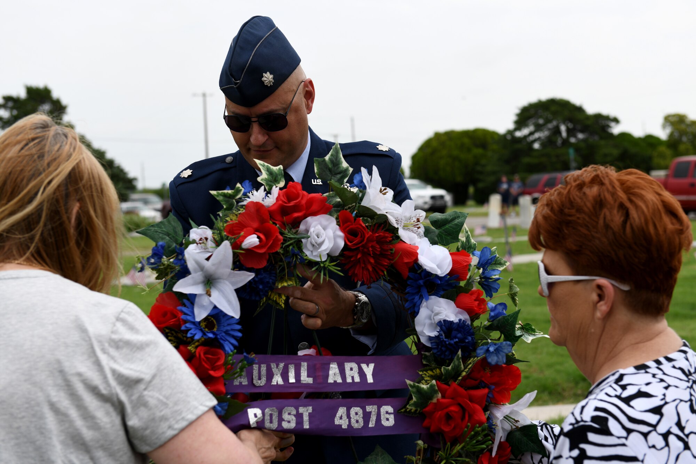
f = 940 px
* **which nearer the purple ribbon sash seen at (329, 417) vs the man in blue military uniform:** The purple ribbon sash.
